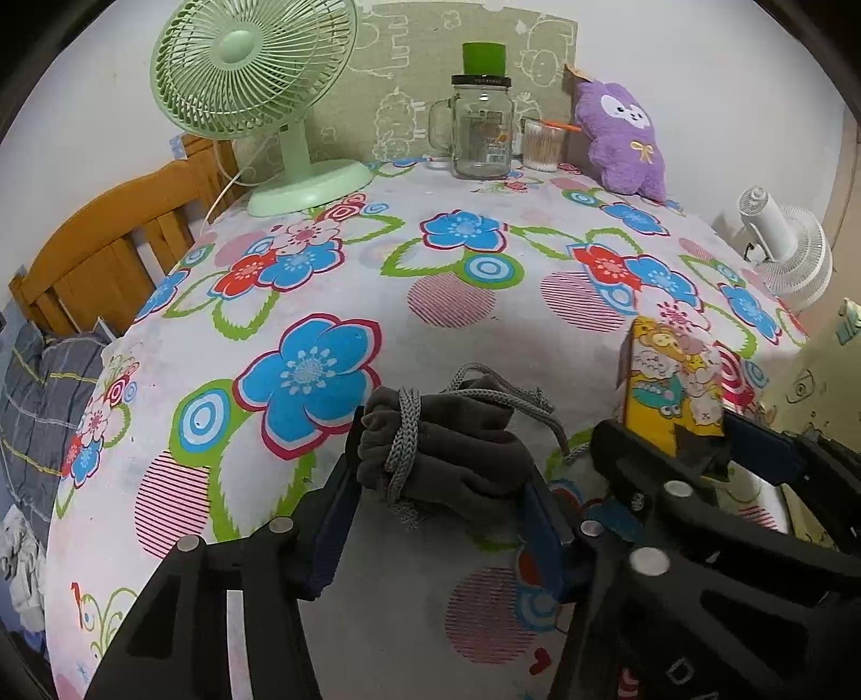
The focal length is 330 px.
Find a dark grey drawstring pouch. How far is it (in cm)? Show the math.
Position in the image: (447, 447)
Endpoints: (362, 418), (530, 455)
Size in pixels = sqrt((530 - 362)^2 + (455 - 418)^2) = 172 px
Physical size ≈ 5.4 cm
Distance = focal length * physical size / size in pixels = 330 * 5.4 / 172 = 10.4 cm
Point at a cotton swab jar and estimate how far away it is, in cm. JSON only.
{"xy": [541, 143], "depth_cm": 36.7}
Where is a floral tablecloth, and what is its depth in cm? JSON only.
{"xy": [458, 280], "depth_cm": 21.0}
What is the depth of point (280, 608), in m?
0.05
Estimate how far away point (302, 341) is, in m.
0.18
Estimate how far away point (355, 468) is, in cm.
10.1
